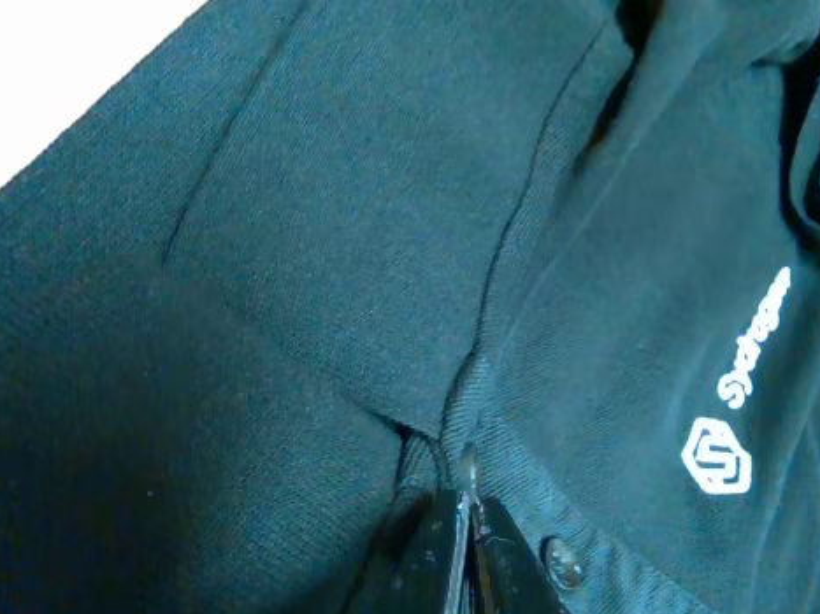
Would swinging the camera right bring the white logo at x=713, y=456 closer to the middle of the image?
yes
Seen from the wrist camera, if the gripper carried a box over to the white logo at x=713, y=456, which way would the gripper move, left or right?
right
